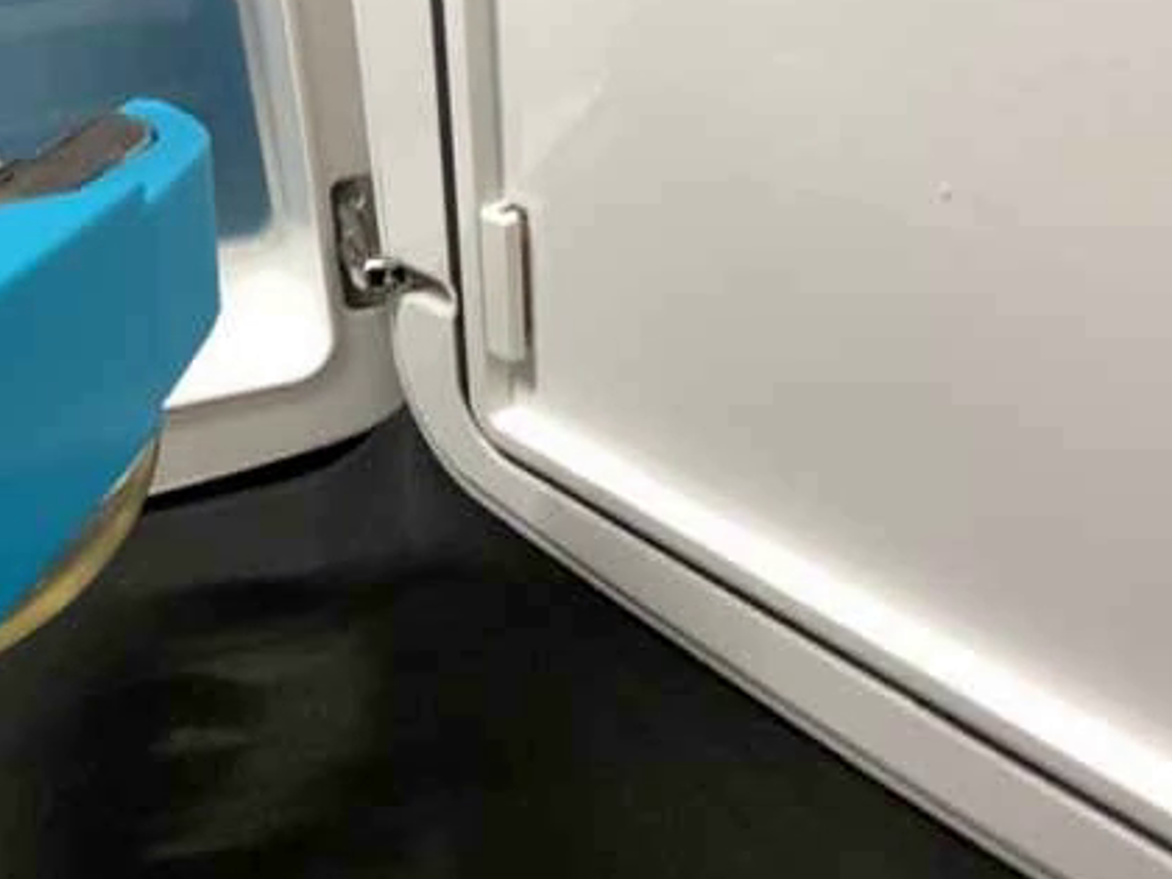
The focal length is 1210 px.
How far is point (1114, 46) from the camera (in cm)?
14.4
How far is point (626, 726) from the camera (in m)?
0.235
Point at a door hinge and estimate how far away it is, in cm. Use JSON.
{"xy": [372, 274], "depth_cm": 27.8}
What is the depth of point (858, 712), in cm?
21.3
